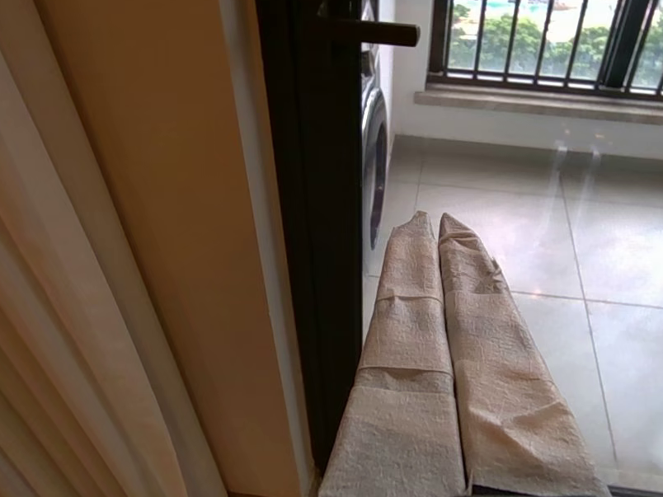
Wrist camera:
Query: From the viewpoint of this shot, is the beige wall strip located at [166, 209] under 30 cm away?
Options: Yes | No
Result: No
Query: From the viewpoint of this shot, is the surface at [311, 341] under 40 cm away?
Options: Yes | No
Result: No
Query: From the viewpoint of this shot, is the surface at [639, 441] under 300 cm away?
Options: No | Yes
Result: Yes
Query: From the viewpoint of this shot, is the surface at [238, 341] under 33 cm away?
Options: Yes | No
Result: No
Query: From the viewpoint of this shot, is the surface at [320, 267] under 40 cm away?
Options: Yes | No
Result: No
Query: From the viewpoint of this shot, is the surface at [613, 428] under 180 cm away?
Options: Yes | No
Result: Yes
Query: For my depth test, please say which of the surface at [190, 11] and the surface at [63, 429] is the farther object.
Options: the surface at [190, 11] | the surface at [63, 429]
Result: the surface at [63, 429]
